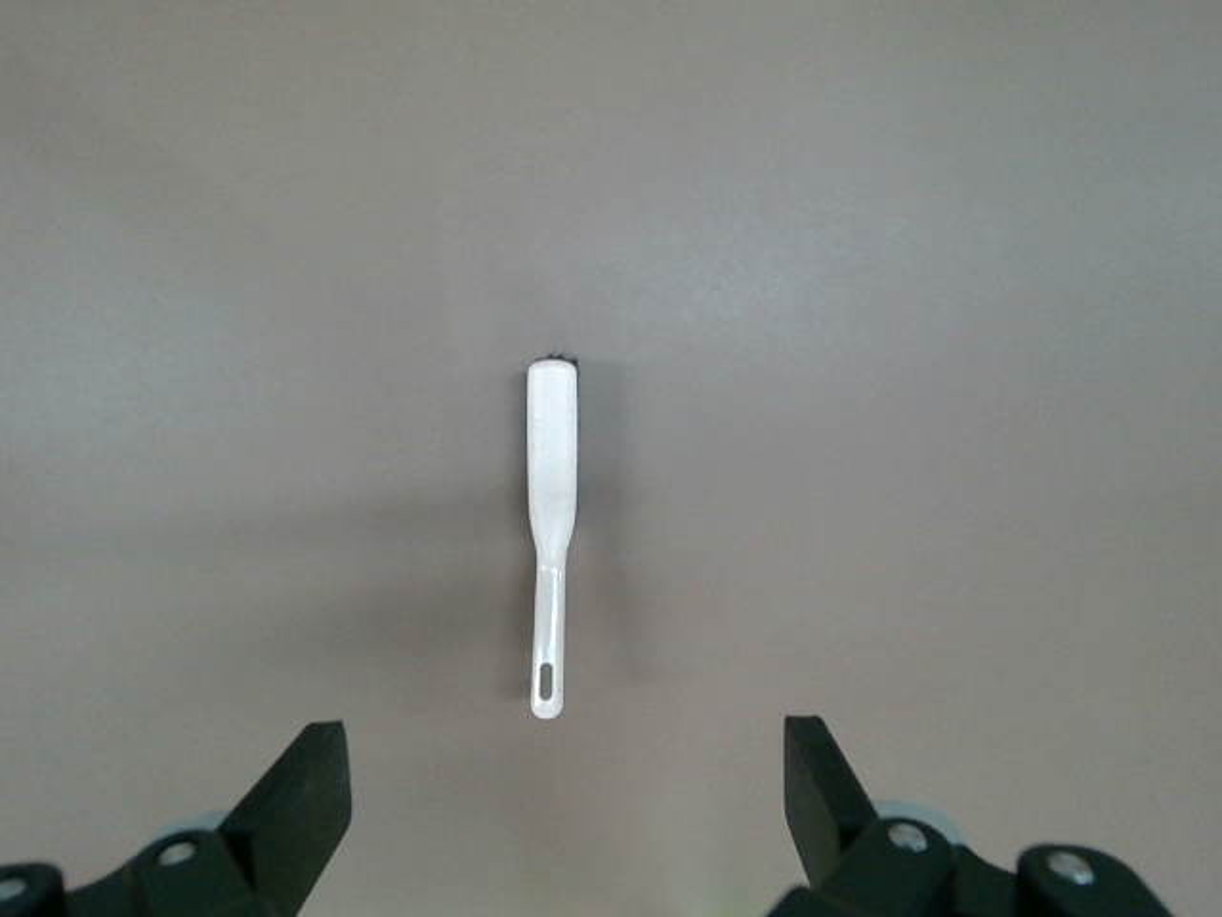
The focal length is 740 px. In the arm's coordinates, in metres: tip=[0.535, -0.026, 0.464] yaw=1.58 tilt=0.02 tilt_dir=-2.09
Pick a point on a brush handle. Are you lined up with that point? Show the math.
Brush handle: at (548, 577)
Going straight down, the gripper lands at: (608, 475)
Error right in the picture ~ -0.048 m
Error up in the picture ~ -0.075 m
Picture right, in the arm's axes = (cos(yaw), sin(yaw)) = (cos(1.58), sin(1.58)) = (-0.009, 1.000)
Picture up, in the arm's axes = (-sin(yaw), cos(yaw)) = (-1.000, -0.009)
Move = error right * picture right + error up * picture up = -0.048 * (-0.009, 1.000) + (-0.075) * (-1.000, -0.009) = (0.075, -0.047) m
Target = tip + move = (0.535, -0.026) + (0.075, -0.047) = (0.610, -0.073) m
Length of the move = sqrt(0.075**2 + (-0.047)**2) = 0.089 m
Lined up (within 0.02 m)? 0.089 >= 0.02, so no
